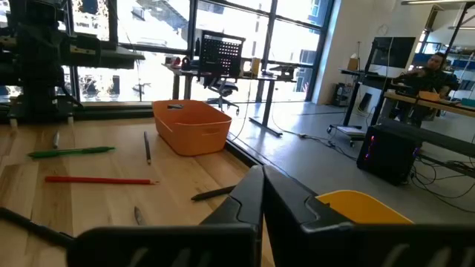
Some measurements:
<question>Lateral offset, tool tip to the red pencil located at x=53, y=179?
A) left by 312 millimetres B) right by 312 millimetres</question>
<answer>A</answer>
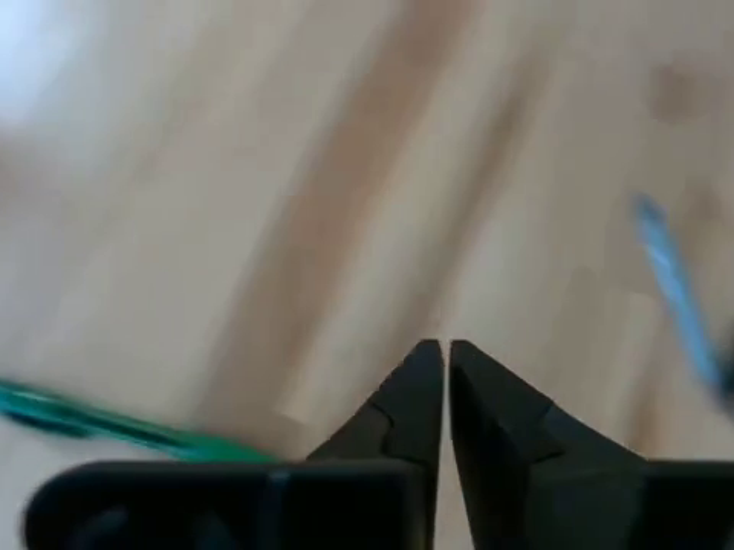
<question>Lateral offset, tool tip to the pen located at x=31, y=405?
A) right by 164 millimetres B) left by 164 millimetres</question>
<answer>B</answer>
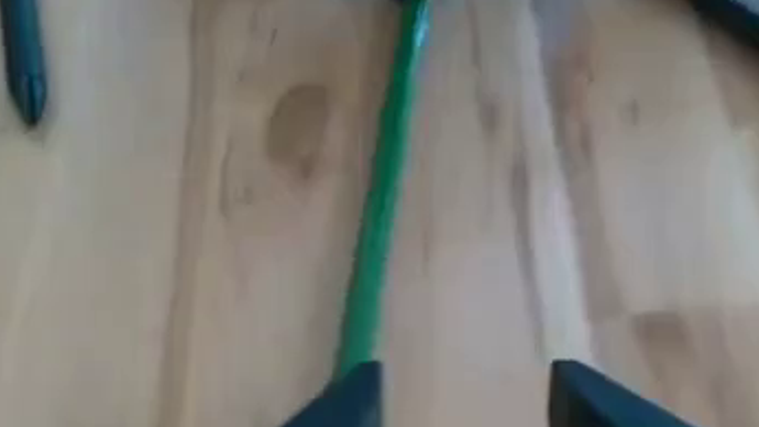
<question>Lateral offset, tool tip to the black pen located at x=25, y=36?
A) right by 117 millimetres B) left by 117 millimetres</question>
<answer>B</answer>
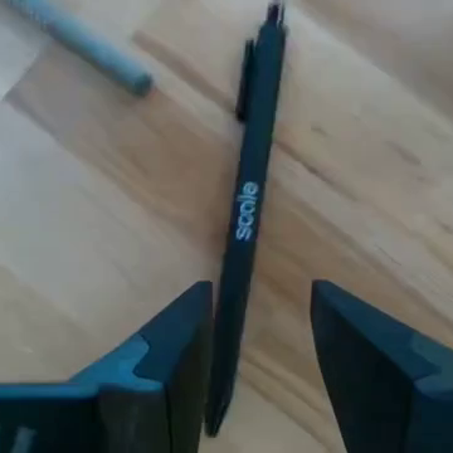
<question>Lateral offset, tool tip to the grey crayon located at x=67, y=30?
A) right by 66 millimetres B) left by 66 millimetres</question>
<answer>B</answer>
